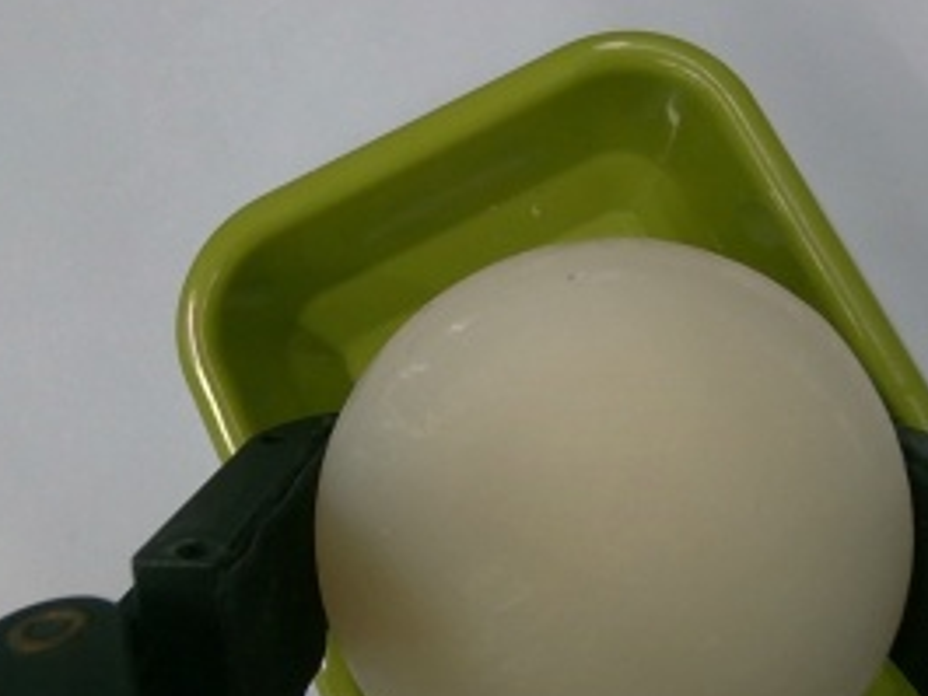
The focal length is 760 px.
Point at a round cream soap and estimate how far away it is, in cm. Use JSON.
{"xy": [618, 526], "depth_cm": 7.1}
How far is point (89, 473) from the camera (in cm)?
14.6
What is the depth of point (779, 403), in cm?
7.2
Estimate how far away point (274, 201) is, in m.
0.113
